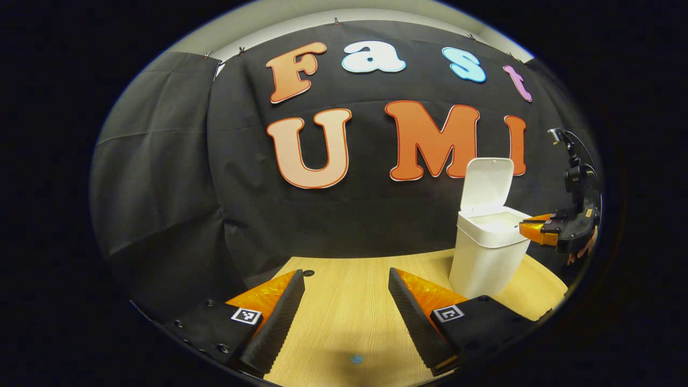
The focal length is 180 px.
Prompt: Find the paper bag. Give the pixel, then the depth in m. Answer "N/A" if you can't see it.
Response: N/A

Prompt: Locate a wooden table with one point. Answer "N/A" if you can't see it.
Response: (349, 317)

